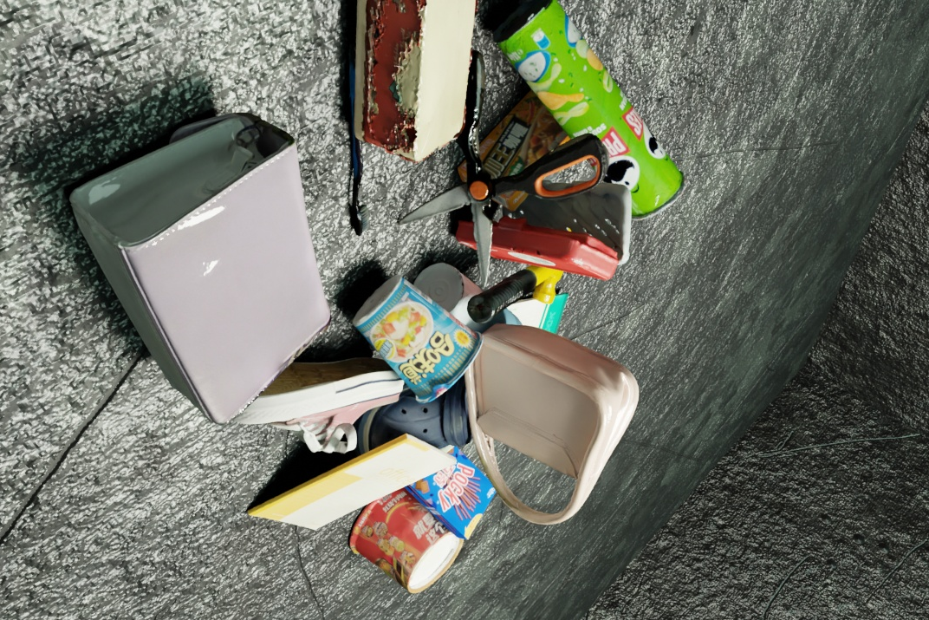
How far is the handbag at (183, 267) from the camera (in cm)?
60.0
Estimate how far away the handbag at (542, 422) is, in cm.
92.2
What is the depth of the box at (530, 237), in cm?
83.6
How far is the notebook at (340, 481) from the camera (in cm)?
92.4
